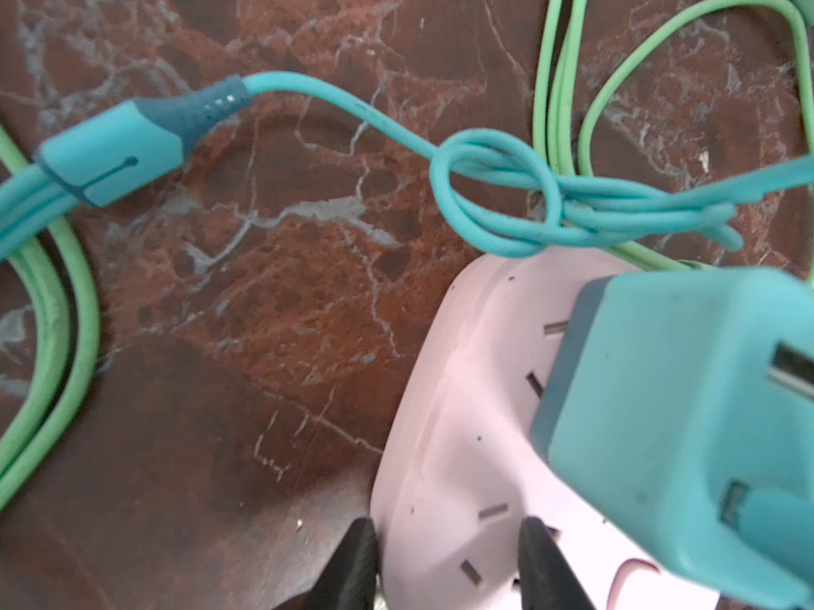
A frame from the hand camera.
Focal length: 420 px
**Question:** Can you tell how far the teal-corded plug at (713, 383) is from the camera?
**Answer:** 5.4 cm.

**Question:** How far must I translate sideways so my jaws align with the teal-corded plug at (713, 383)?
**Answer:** Right 3.5 cm.

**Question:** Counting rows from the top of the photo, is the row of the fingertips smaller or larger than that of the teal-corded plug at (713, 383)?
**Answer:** Larger.

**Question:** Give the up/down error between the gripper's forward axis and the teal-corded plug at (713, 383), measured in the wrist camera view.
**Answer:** Up 5.5 cm.

